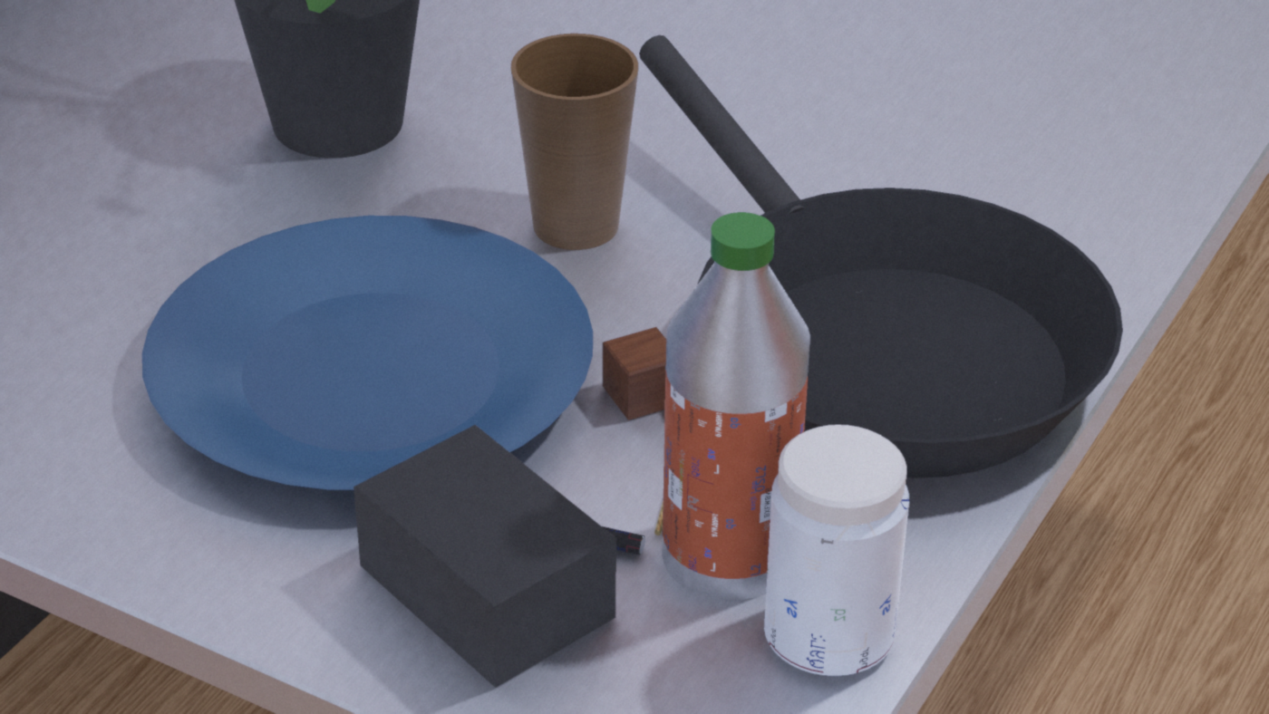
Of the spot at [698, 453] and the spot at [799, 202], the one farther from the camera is the spot at [799, 202].
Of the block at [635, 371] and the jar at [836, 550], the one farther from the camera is the block.
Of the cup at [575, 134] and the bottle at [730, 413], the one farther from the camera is the cup.
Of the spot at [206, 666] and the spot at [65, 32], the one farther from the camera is the spot at [65, 32].
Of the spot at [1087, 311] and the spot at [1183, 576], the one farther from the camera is the spot at [1183, 576].
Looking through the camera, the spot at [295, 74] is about 1.52 m away.
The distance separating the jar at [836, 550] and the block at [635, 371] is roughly 0.23 m.
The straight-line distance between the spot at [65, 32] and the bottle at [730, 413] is 0.73 m.
